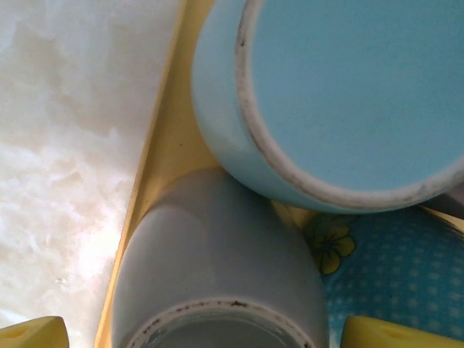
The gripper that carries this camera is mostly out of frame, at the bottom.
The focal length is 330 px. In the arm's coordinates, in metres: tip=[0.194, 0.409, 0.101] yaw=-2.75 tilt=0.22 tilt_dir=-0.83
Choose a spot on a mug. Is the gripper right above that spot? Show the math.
Mug: pixel (221, 322)
Going straight down, the gripper lands at: (205, 332)
Error right in the image ≈ 0.005 m
Error up in the image ≈ 0.012 m
Image right, in the arm's axes = (cos(yaw), sin(yaw)) = (cos(-2.75), sin(-2.75)) = (-0.924, -0.382)
Image up, in the arm's axes = (-sin(yaw), cos(yaw)) = (0.382, -0.924)
Move = error right · image right + error up · image up = 0.005 · (-0.924, -0.382) + 0.012 · (0.382, -0.924) = (0.000, -0.013) m
New position = tip + move = (0.194, 0.409) + (0.000, -0.013) = (0.194, 0.396) m
Distance to move = √(0.000² + (-0.013)²) = 0.013 m
Lined up (within 0.02 m)? 0.013 < 0.02, so yes
